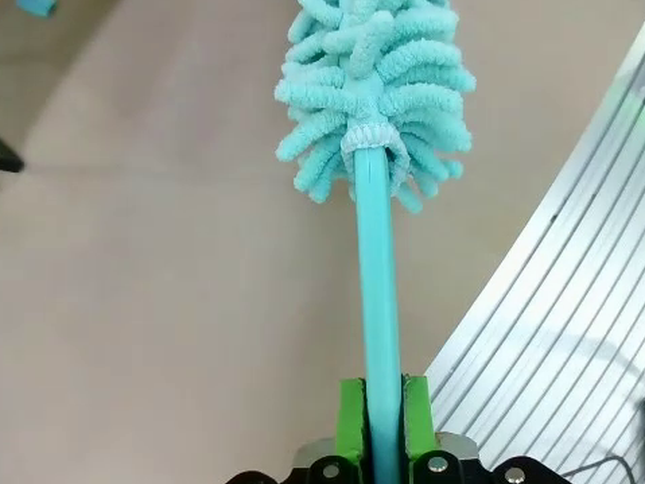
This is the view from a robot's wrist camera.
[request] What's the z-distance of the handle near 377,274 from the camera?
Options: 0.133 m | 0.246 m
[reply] 0.133 m
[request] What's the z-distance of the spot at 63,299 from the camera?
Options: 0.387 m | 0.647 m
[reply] 0.387 m
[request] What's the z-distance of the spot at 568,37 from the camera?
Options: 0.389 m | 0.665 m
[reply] 0.389 m
